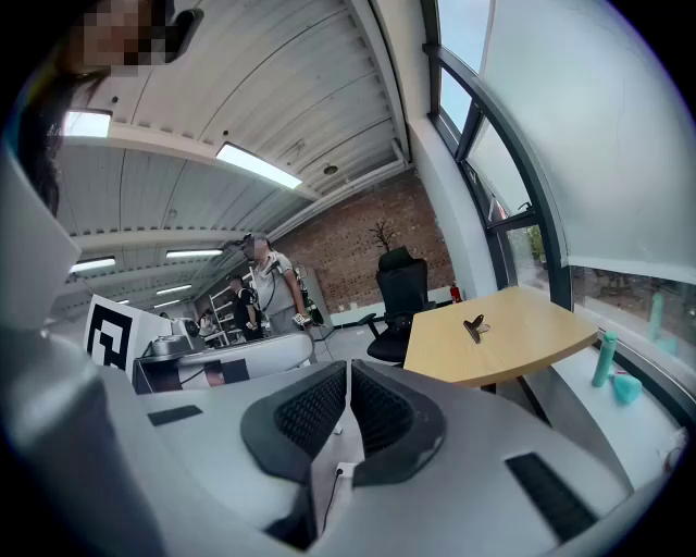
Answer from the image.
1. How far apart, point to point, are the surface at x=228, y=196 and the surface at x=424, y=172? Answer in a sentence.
The distance is about 10 ft.
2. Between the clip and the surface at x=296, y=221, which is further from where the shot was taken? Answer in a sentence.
The surface at x=296, y=221 is further away.
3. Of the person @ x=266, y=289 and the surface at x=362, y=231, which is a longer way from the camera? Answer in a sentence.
The surface at x=362, y=231, it's more distant.
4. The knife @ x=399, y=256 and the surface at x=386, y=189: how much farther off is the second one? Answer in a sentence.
I can't tell, because I don't see any knife.
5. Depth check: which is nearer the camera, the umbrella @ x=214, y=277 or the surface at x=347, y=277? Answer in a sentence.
I can't tell, because I don't see any umbrella.
